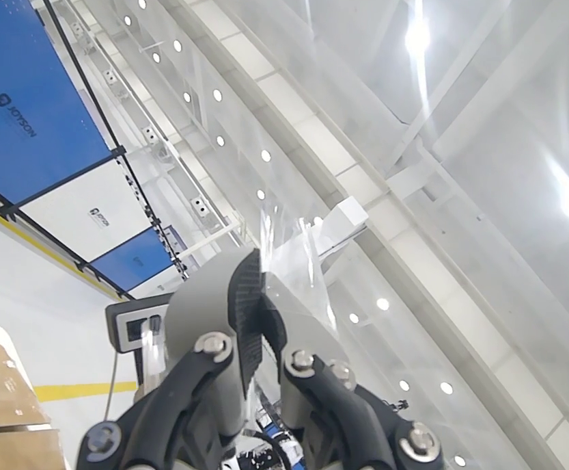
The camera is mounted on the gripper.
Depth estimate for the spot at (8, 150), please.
218.0 centimetres

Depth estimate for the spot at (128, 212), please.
349.3 centimetres

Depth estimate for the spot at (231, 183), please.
701.4 centimetres

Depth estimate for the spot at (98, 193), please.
302.6 centimetres

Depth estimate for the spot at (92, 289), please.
357.9 centimetres

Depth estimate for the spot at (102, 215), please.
327.3 centimetres

